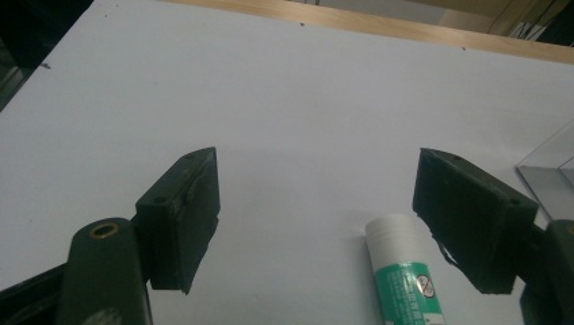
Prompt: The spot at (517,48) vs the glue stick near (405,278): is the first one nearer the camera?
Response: Nope.

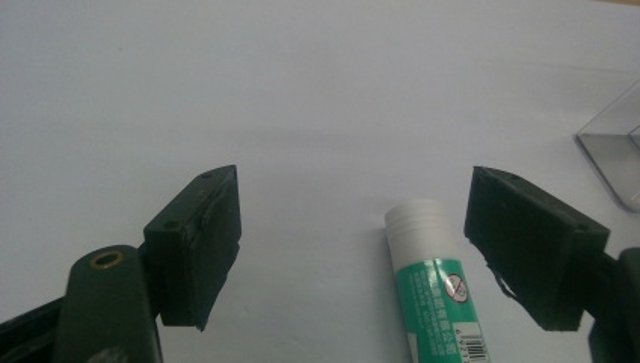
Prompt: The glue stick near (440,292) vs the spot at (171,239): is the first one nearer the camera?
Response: Nope.

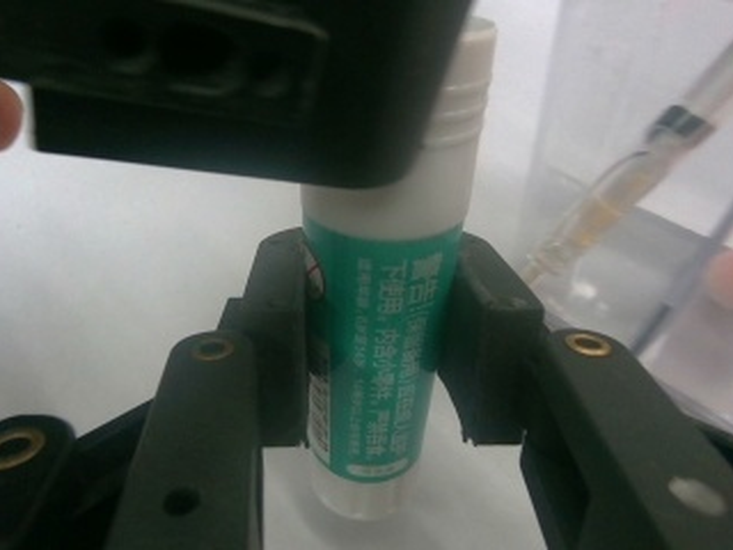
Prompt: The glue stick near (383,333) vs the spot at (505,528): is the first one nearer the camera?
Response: Yep.

